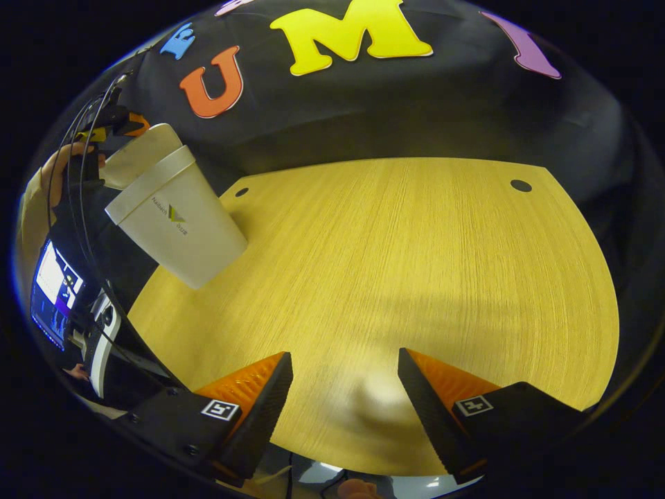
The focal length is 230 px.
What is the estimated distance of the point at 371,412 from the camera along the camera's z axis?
0.186 metres

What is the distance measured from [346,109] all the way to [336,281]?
0.485 m

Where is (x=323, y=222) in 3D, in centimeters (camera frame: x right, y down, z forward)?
(-1.8, -6.4, 45.2)

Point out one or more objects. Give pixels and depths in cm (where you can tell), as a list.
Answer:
- white bin [181,224]: 33.6 cm
- wooden table [420,263]: 31.2 cm
- lid [139,156]

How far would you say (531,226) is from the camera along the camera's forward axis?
0.918 feet

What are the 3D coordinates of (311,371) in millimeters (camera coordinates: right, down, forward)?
(-30, 177, 246)

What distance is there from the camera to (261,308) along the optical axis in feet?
1.124

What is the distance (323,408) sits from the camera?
8.02 inches

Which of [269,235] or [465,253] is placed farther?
[269,235]

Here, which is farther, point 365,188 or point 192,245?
point 365,188

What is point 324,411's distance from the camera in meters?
0.201

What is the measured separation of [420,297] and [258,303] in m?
0.258

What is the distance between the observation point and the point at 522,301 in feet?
0.688

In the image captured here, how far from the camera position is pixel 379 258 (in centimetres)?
34.4

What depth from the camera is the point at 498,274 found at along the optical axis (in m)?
0.253

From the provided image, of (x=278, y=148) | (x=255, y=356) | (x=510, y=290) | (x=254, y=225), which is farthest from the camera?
(x=278, y=148)

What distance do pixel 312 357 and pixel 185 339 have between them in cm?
28.2

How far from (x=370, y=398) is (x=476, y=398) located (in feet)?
0.607
